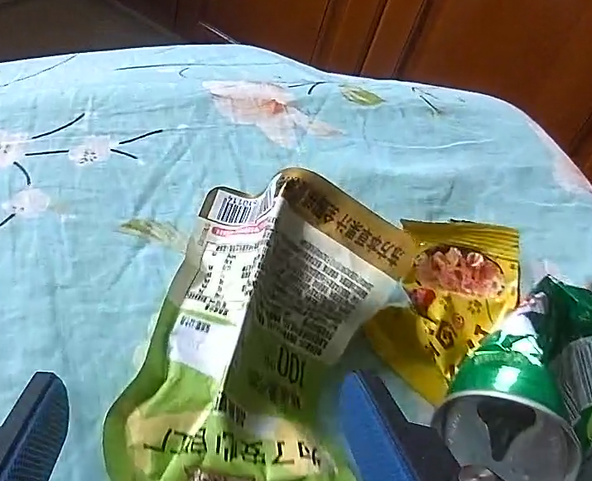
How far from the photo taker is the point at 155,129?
0.243 meters

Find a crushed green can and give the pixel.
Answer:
(539, 393)

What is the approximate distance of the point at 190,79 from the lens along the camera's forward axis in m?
0.276

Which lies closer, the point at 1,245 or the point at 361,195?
the point at 1,245

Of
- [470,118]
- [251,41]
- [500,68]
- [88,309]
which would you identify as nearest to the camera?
[88,309]

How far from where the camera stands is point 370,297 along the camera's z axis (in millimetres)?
174

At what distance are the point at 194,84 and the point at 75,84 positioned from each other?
0.215 ft

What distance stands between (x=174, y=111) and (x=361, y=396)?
0.634ft

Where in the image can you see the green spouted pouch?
(241, 377)

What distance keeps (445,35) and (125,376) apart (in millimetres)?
623

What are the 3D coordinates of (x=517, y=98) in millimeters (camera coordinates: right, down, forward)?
(293, -177, 615)

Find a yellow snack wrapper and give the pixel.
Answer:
(456,310)

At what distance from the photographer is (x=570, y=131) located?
1.919 ft

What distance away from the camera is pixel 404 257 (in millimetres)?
178

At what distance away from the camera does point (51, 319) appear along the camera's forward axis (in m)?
0.175

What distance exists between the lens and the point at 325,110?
0.937ft

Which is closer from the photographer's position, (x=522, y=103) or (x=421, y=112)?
(x=421, y=112)

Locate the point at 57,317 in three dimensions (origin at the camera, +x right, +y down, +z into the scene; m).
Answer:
(-0.087, 0.030, 0.176)

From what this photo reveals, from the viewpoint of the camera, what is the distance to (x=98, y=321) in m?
0.181

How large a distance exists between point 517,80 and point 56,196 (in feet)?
1.926
